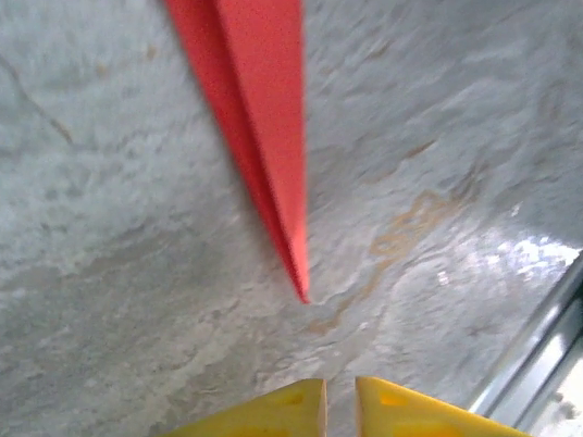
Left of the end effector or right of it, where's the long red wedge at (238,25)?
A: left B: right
A
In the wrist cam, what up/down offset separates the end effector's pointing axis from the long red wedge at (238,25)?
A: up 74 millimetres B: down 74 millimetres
A
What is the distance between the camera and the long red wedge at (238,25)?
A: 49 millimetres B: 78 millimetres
B
